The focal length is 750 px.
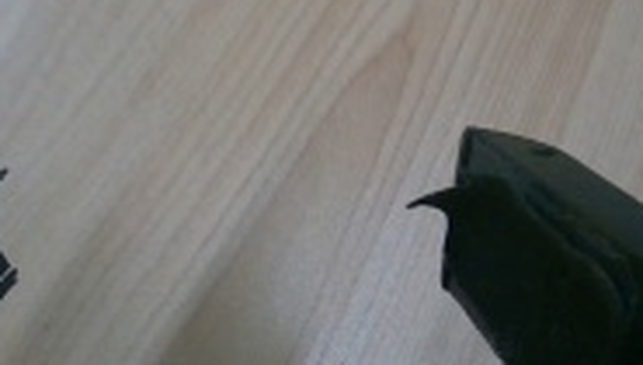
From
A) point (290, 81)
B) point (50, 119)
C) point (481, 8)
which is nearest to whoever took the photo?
point (50, 119)

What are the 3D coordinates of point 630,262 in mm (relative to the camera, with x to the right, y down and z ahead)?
(29, 8, 78)

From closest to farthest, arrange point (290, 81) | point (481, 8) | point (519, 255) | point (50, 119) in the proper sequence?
point (519, 255) < point (50, 119) < point (290, 81) < point (481, 8)

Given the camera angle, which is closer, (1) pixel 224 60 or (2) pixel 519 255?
(2) pixel 519 255

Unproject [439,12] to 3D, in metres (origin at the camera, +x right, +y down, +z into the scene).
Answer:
(0.024, -0.036, 0.167)

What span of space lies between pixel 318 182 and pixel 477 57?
0.159 ft

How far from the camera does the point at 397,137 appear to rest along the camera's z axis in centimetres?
15.2

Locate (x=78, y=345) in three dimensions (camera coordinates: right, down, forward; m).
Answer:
(-0.039, 0.026, 0.116)

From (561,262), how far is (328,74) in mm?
75

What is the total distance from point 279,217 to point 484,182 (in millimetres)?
45

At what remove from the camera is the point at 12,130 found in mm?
124

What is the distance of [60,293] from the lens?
118 mm

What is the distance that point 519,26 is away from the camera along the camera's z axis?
17.4 cm

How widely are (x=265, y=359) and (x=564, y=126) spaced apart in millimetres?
83

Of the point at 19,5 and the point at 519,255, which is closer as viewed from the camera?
the point at 519,255

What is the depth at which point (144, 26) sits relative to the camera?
14.1 cm

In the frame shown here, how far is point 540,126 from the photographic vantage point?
16.6 cm

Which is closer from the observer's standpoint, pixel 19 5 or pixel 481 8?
pixel 19 5

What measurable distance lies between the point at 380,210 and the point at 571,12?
0.07 metres

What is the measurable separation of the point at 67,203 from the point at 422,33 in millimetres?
83

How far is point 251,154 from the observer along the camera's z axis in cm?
14.0

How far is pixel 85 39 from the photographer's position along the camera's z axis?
0.14 meters

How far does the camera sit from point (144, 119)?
134mm
